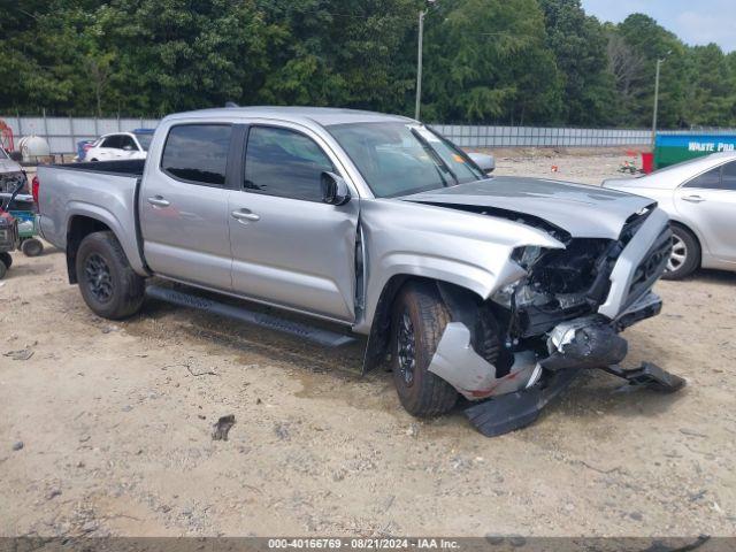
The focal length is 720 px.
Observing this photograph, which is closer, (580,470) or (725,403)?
(580,470)

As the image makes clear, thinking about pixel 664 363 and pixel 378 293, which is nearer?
pixel 378 293

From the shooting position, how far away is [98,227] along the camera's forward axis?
6836mm

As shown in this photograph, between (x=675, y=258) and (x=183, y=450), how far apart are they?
608 cm

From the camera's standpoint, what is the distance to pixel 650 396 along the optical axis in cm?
492

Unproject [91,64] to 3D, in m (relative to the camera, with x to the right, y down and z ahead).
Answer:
(-14.73, -11.24, 38.41)

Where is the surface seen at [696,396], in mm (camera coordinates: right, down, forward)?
(2242, 821, 4926)

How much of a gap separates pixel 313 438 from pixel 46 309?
162 inches

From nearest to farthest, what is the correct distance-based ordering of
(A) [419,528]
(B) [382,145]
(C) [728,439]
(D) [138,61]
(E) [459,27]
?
(A) [419,528] → (C) [728,439] → (B) [382,145] → (D) [138,61] → (E) [459,27]

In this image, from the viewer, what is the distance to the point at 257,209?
17.0 feet

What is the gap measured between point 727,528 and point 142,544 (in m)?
2.77

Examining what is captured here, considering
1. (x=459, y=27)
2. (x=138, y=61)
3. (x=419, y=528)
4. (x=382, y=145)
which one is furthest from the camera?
(x=459, y=27)

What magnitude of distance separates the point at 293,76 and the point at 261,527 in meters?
42.9

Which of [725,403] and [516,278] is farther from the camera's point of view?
[725,403]

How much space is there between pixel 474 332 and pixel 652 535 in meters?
1.38

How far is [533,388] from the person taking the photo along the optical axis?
439cm

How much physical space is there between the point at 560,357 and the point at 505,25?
6445cm

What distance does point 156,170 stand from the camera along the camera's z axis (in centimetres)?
601

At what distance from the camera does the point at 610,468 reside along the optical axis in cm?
399

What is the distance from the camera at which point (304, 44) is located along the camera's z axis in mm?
44531

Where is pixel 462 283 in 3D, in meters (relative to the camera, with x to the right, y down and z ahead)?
(0.53, 0.04, 4.04)

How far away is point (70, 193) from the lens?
22.0ft

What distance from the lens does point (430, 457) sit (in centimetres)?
415
